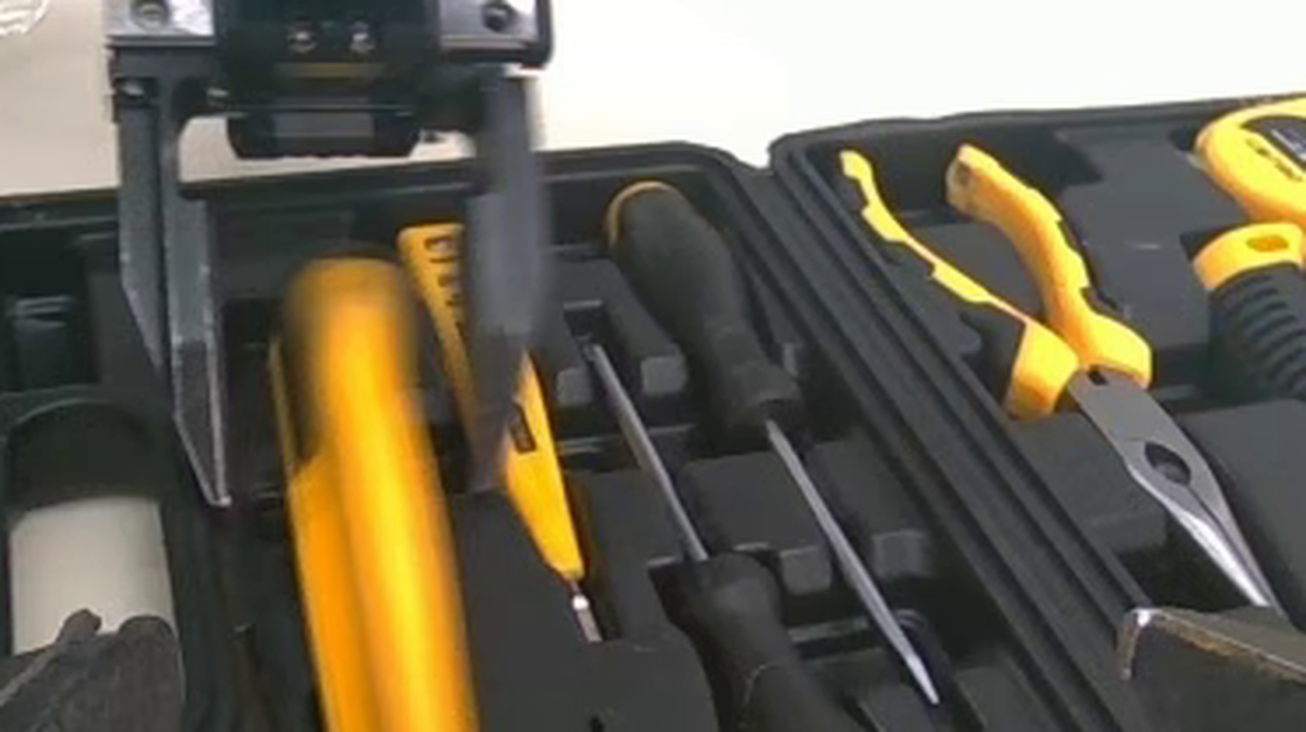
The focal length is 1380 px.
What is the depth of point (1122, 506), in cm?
26.2
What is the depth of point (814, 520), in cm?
25.7
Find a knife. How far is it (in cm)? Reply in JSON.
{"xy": [372, 614], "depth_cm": 21.1}
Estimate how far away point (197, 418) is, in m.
0.238
